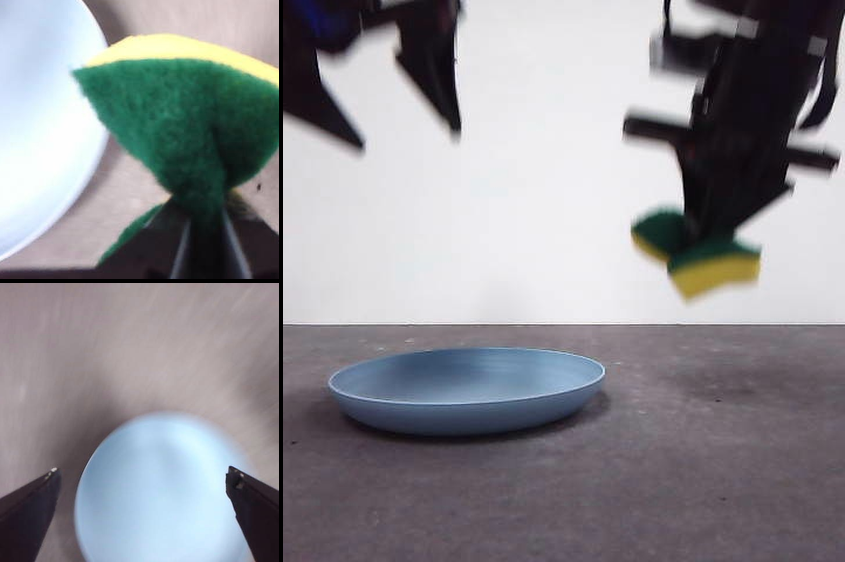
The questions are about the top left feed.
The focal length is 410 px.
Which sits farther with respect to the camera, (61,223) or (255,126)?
(61,223)

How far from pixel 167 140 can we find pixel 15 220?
0.590 feet

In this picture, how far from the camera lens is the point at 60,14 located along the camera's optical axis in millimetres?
274

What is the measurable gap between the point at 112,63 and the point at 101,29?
0.18m

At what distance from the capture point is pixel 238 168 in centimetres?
11.4

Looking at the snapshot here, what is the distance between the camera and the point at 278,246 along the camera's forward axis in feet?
0.29

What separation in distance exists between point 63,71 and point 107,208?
0.09 m

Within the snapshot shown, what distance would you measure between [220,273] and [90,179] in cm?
17.0

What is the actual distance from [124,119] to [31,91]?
18.0cm

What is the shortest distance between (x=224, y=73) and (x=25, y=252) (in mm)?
203

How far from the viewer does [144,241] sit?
0.305 feet

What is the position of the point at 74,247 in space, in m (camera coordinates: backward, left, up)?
(-0.261, 0.038, -0.065)

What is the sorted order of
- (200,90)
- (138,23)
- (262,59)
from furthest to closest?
(138,23) → (262,59) → (200,90)

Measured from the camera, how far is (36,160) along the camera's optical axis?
0.27 meters

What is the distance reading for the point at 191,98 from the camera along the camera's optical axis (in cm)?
10.5

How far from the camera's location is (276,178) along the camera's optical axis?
0.24 metres

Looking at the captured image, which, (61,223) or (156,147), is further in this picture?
(61,223)

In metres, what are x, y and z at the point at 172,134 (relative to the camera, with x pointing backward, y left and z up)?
(-0.106, -0.008, 0.001)

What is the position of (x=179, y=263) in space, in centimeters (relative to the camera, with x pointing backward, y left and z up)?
(-8.8, -0.9, -2.6)

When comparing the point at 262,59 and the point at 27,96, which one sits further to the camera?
the point at 27,96

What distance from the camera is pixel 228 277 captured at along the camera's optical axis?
95mm

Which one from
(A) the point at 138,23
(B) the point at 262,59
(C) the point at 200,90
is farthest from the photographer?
(A) the point at 138,23

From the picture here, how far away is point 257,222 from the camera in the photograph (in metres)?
0.10
